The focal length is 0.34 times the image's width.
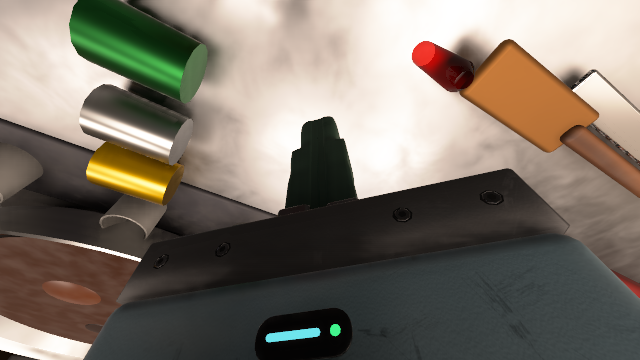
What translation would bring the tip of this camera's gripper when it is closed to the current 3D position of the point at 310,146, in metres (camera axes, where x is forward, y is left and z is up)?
(-0.030, 0.006, -0.013)

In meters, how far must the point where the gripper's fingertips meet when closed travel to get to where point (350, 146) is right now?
0.201

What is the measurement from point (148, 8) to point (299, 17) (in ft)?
0.511

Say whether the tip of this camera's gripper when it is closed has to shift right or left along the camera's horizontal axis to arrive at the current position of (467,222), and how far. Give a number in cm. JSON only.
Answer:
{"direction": "right", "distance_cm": 3.2}

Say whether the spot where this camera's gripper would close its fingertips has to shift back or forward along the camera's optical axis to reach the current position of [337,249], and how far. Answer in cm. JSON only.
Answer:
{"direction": "back", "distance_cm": 9.3}

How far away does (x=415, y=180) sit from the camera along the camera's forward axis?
1.262ft

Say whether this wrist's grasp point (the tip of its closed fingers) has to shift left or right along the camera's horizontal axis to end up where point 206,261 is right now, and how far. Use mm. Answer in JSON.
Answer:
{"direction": "left", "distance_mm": 33}

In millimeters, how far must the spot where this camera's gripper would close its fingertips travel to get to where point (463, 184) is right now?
101

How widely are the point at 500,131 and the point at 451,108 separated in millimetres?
86

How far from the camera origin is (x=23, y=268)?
0.431 metres

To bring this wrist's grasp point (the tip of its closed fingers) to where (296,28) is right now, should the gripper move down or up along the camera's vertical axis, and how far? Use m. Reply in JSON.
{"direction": "up", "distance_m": 0.133}

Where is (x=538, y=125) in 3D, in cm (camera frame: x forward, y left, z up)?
(26.7, -24.8, 6.2)

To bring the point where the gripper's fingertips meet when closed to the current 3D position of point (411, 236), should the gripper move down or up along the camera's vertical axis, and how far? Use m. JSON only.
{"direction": "down", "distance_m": 0.043}

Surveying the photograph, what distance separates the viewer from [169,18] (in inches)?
9.78

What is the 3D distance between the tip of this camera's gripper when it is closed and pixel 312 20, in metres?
0.170

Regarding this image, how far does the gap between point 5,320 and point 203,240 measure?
0.996m

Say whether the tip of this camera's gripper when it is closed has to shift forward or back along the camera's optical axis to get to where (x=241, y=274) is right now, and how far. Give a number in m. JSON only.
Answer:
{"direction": "back", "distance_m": 0.090}

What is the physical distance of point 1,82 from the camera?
0.292 metres

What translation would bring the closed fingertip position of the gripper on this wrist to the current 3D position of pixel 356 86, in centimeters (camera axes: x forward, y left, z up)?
(14.1, -4.4, 8.5)

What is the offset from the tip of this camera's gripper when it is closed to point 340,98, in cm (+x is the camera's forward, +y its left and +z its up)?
(15.1, -2.5, 7.4)
